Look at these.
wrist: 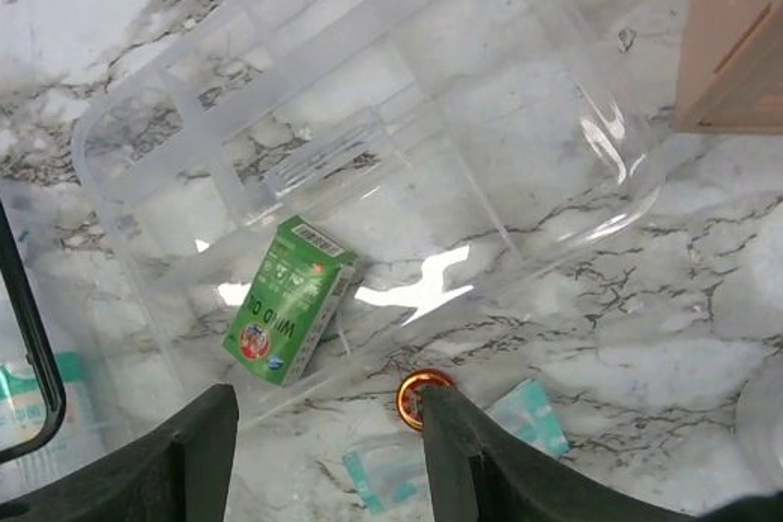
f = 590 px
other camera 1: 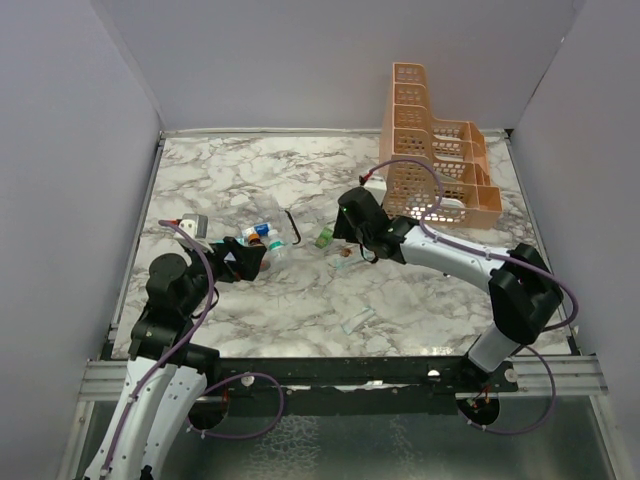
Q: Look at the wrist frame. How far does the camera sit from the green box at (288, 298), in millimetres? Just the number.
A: 236
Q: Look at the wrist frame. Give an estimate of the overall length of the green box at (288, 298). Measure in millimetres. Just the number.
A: 63
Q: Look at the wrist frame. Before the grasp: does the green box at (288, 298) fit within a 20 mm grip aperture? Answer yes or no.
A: No
